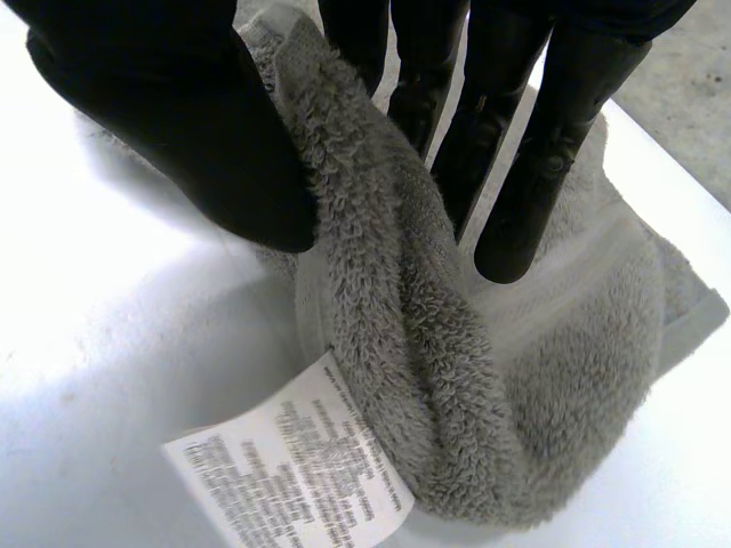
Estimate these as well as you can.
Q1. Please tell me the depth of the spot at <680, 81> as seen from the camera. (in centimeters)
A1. Approximately 48.7 centimetres.

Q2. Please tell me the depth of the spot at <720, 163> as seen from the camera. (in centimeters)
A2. Approximately 47.8 centimetres.

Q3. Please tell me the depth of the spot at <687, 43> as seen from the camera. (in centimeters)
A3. Approximately 47.5 centimetres.

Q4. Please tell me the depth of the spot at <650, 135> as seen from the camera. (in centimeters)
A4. Approximately 51.6 centimetres.

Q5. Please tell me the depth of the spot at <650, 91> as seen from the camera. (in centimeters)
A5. Approximately 50.8 centimetres.

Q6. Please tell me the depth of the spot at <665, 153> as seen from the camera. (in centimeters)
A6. Approximately 50.1 centimetres.

